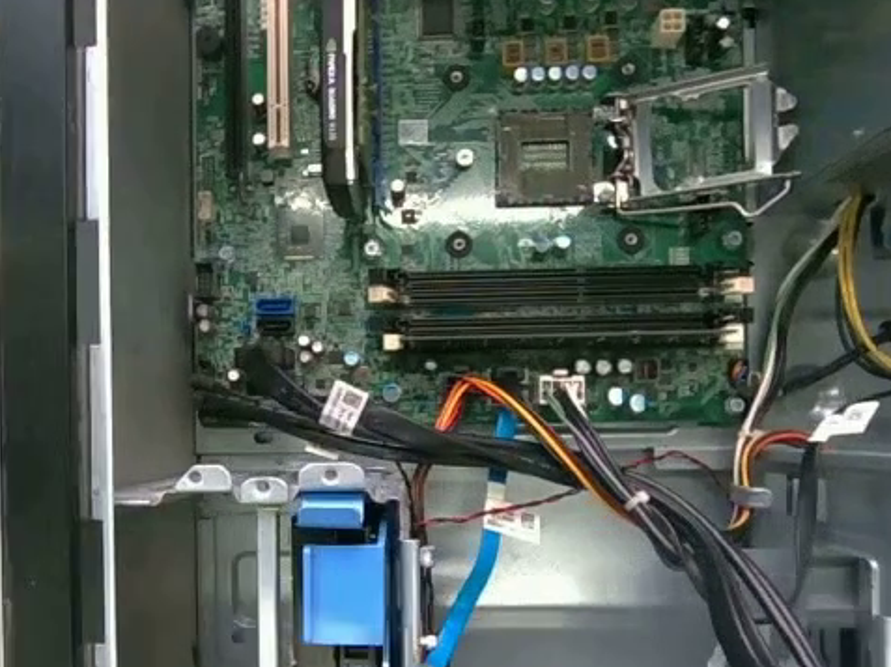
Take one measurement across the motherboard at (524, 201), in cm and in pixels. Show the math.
Actual span ≈ 22.2 cm
Opposite edges: (197, 201), (705, 201)
Span in pixels = 705 - 197 = 508 px
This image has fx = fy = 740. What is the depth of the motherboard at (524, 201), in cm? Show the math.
Depth = focal length * actual span / span in pixels = 740 * 22.2 / 508 = 32.3 cm
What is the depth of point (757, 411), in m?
0.309
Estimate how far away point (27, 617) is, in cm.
18.3
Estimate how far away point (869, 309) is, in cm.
32.4
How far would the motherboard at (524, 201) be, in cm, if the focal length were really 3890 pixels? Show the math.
Depth = focal length * actual span / span in pixels = 3890 * 22.2 / 508 = 170.0 cm
